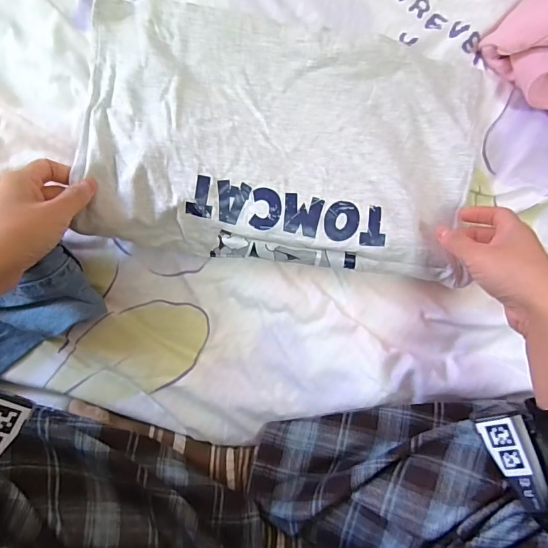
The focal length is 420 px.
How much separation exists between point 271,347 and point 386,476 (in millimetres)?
153

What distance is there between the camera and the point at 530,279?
302 millimetres

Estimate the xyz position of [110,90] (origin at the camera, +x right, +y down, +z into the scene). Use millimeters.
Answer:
(-158, -177, 393)

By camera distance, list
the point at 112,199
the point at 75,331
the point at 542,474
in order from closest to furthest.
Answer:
the point at 542,474, the point at 112,199, the point at 75,331

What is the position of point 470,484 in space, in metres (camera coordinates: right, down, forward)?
(0.154, 0.164, 0.333)

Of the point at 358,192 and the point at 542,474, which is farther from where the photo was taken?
the point at 358,192

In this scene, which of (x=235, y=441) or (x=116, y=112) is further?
(x=235, y=441)

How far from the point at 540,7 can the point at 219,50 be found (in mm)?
321

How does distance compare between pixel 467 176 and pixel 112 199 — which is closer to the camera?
pixel 112 199

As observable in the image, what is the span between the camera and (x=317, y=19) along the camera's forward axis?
1.445 ft

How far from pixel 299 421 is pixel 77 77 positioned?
0.412 meters

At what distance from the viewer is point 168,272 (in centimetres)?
42.1

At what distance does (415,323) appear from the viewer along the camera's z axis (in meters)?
0.441

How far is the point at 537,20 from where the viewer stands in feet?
1.342

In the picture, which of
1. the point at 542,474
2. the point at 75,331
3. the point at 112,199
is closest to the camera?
the point at 542,474

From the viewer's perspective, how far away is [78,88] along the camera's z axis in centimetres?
41.2

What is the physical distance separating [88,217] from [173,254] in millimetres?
90

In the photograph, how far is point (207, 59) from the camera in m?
0.411

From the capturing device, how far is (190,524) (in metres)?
0.345

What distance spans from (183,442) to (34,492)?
15.2 centimetres

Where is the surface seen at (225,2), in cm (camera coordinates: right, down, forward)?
(-5.1, -28.5, 42.8)

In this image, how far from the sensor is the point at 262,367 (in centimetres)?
42.2

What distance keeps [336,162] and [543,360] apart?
0.783 feet
